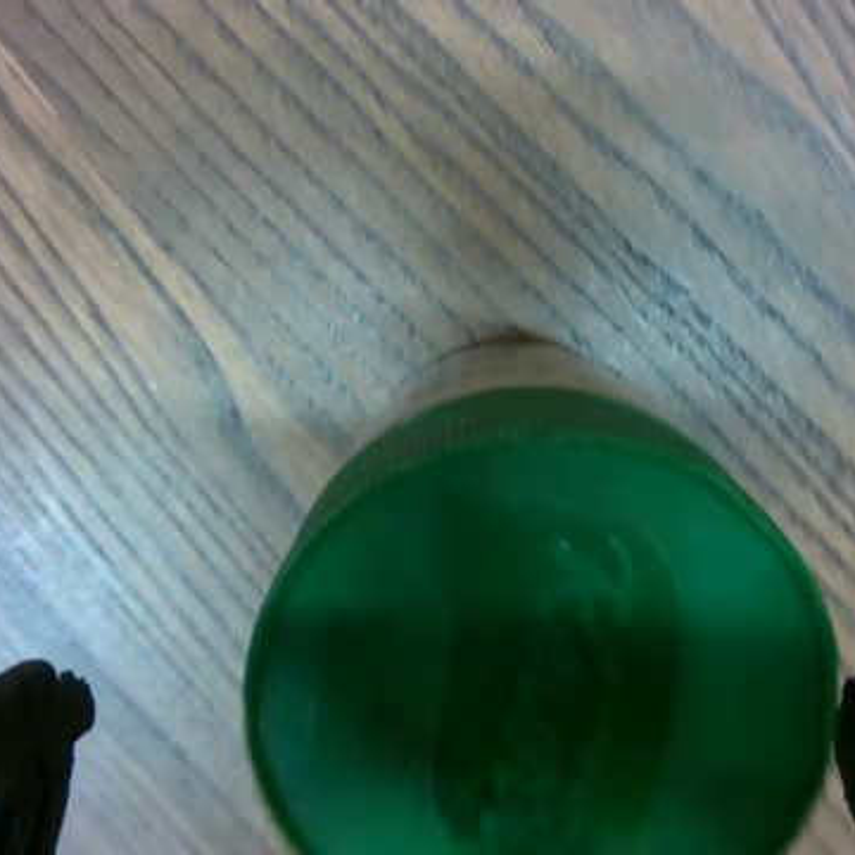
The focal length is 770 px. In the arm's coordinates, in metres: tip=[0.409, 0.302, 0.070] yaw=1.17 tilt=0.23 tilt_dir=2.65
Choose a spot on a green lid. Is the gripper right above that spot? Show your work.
Green lid: at (540, 628)
Where the gripper would land: (471, 705)
Offset right in the image ≈ 0.006 m
Offset up in the image ≈ 0.016 m
Image right, in the arm's axes = (cos(yaw), sin(yaw)) = (cos(1.17), sin(1.17)) = (0.390, 0.921)
Image up, in the arm's axes = (-sin(yaw), cos(yaw)) = (-0.921, 0.390)
Move = offset right * image right + offset up * image up = 0.006 * (0.390, 0.921) + 0.016 * (-0.921, 0.390) = (-0.012, 0.012) m
Goal = tip + move = (0.409, 0.302) + (-0.012, 0.012) = (0.397, 0.314) m
Length of the move = sqrt((-0.012)^2 + 0.012^2) = 0.017 m
Lined up (within 0.02 m)? 0.017 < 0.02, so yes
